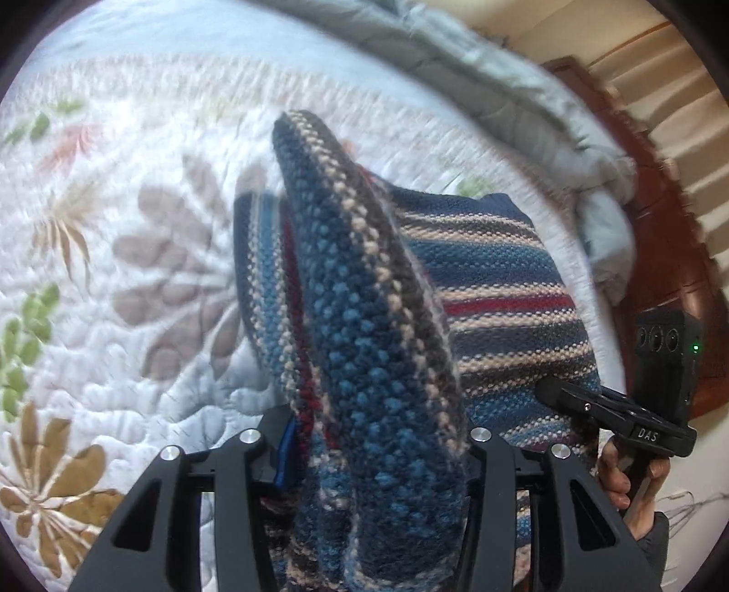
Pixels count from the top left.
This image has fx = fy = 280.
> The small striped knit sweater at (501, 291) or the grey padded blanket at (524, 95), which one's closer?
The small striped knit sweater is closest.
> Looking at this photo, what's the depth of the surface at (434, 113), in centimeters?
The depth is 42.7 cm.
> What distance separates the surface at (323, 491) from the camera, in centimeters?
The camera is 7.7 cm from the surface at (323, 491).
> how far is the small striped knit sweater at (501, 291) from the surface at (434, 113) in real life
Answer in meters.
roughly 0.452 m
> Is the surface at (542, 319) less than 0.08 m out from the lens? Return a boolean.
False
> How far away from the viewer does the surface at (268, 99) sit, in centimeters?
That's 23.9 cm.
